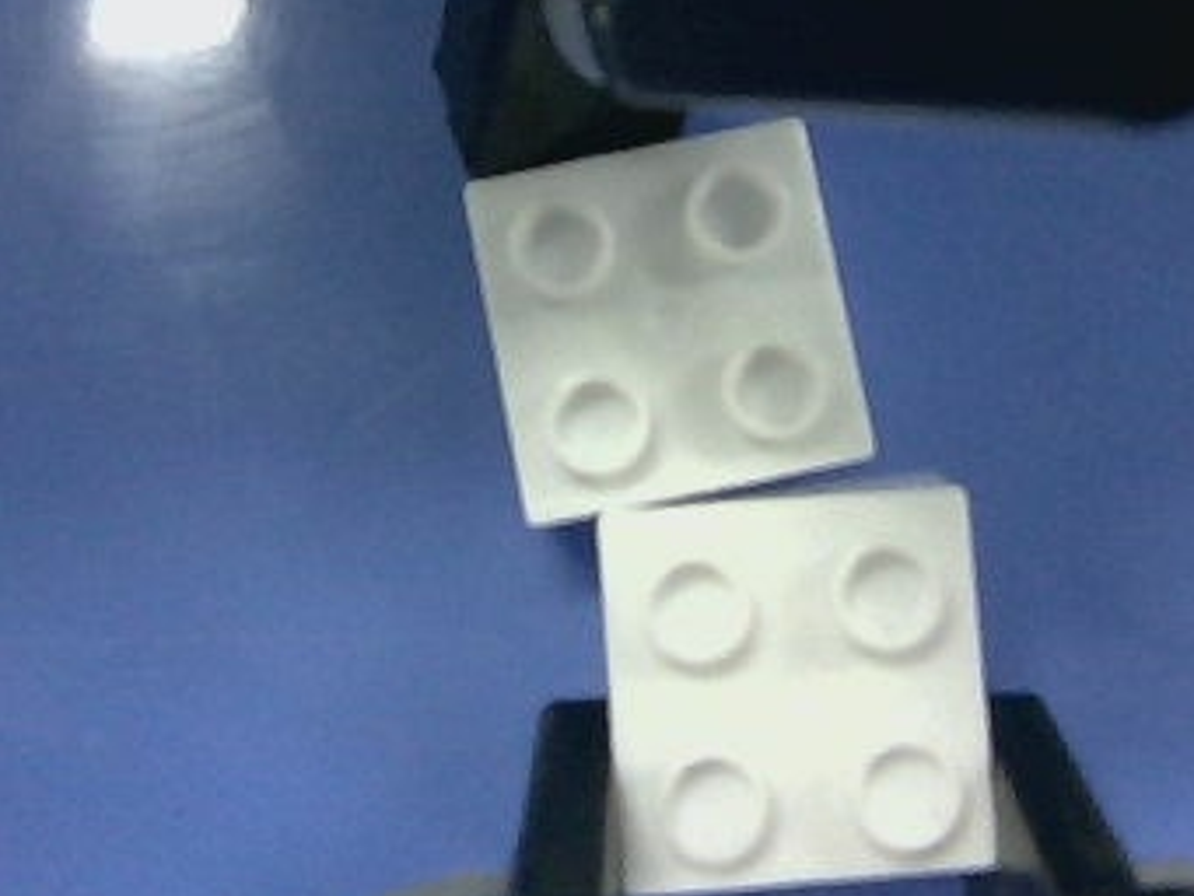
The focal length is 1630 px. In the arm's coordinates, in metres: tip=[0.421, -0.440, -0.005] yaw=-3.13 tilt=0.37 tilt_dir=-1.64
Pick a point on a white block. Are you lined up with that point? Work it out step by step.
White block: pixel (670, 330)
Spot straight below the gripper: (792, 796)
Error right in the picture ≈ -0.012 m
Error up in the picture ≈ 0.042 m
Picture right, in the arm's axes = (cos(yaw), sin(yaw)) = (cos(-3.13), sin(-3.13)) = (-1.000, -0.012)
Picture up, in the arm's axes = (-sin(yaw), cos(yaw)) = (0.012, -1.000)
Move = error right × picture right + error up × picture up = -0.012 × (-1.000, -0.012) + 0.042 × (0.012, -1.000) = (0.013, -0.042) m
Target = tip + move = (0.421, -0.440) + (0.013, -0.042) = (0.434, -0.482) m
Length of the move = √(0.013² + (-0.042)²) = 0.044 m
Lined up (within 0.02 m)? 0.044 ≥ 0.02, so no
